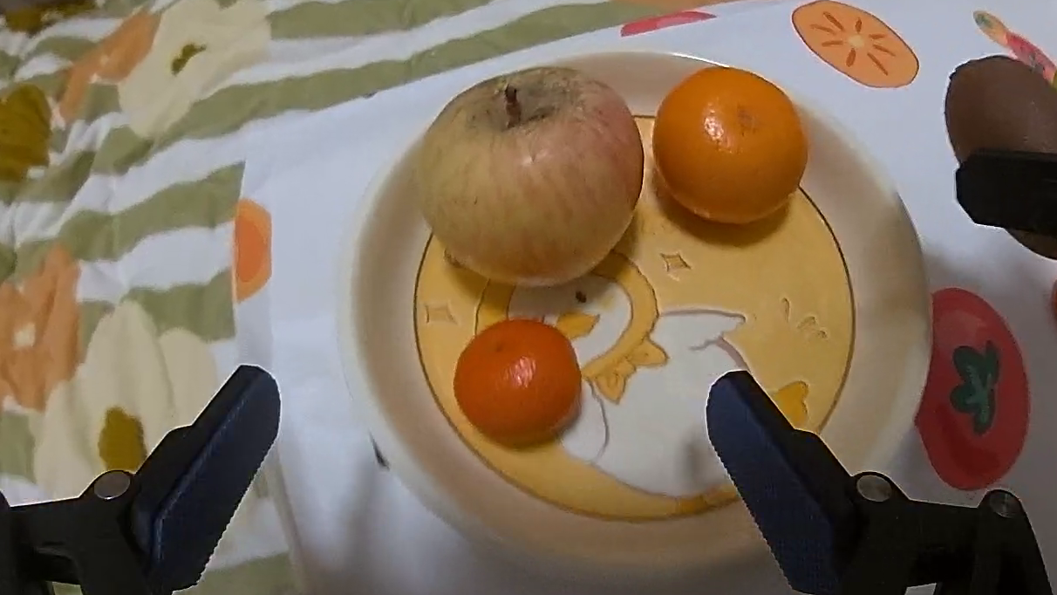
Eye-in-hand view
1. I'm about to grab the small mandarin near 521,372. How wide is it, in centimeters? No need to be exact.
Around 4 cm
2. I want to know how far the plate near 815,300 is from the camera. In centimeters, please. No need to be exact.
Around 17 cm
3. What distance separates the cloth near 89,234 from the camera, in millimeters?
Around 509 mm
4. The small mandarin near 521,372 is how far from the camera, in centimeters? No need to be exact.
Around 14 cm
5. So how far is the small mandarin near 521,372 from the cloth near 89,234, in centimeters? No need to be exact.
Around 62 cm
